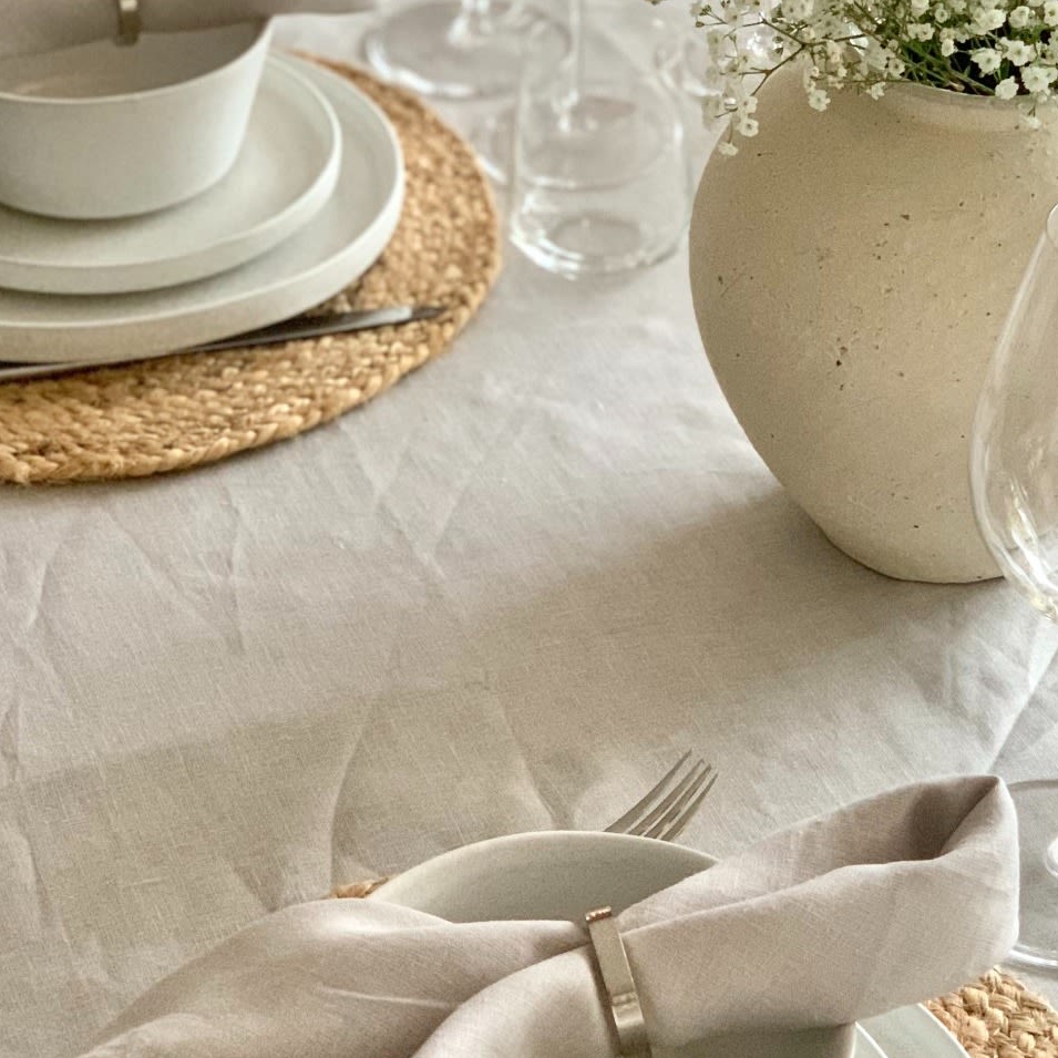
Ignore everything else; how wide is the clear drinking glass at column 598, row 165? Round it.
8 centimetres
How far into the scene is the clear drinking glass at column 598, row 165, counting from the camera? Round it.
139 centimetres
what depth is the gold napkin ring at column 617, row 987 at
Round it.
74 centimetres
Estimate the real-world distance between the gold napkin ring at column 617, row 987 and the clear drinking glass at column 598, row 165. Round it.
72 centimetres
